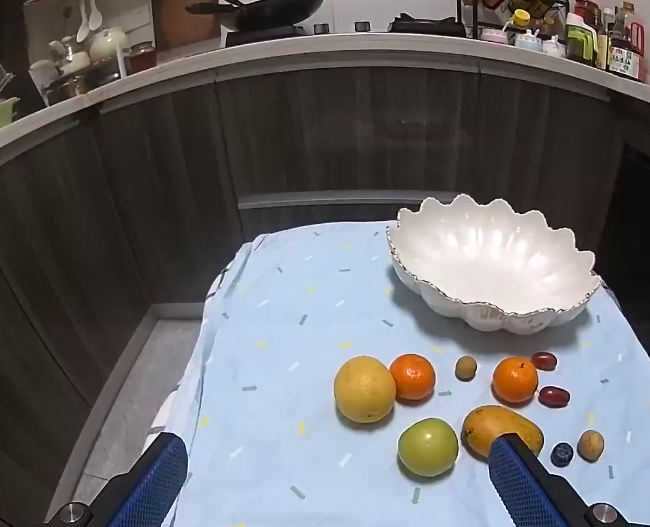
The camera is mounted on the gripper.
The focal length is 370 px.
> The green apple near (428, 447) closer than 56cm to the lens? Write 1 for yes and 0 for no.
1
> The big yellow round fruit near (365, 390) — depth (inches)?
Around 11.1in.
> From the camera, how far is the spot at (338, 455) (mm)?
It's roughly 277mm from the lens.
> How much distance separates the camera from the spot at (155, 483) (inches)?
It's about 2.9in away.
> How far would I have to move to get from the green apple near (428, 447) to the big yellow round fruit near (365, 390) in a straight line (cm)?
Close to 7.0cm.
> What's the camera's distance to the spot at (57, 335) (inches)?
27.1in from the camera.
